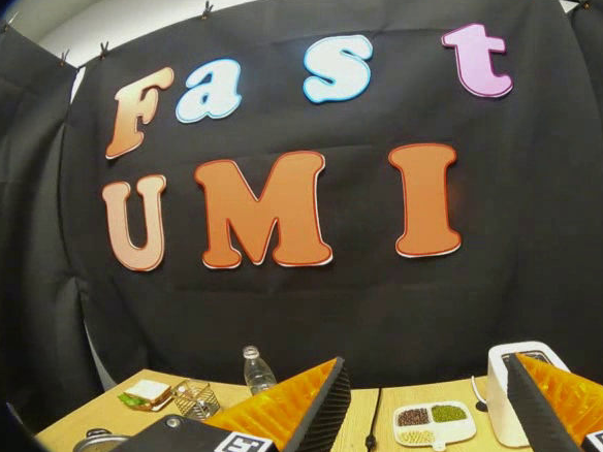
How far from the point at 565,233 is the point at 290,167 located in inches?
28.68

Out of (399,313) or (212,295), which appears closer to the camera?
(399,313)

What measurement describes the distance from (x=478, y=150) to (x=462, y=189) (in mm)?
125

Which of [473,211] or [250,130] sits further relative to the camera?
[250,130]

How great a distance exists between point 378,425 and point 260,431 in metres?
0.604

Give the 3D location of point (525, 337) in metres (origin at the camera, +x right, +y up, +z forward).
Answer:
(0.555, -0.351, 0.672)

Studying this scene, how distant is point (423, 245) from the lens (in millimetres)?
746

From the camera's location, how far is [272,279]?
844mm

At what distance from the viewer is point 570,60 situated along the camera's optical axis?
61.8 cm

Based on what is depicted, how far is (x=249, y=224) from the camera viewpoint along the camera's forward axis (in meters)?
0.851

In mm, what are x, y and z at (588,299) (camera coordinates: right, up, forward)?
(722, -239, 600)

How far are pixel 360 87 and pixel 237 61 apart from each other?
0.400 m

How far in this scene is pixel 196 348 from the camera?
91.3cm

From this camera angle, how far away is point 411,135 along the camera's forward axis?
753 mm

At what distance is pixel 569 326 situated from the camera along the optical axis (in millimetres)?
617

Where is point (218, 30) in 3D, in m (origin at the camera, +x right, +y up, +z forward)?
(-0.352, 0.711, 0.911)

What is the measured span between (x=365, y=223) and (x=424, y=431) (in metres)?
0.543

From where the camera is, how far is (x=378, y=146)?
0.773 metres

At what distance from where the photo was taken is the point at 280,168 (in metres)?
0.830

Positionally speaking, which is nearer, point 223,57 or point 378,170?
point 378,170

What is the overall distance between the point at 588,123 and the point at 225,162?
1.008m
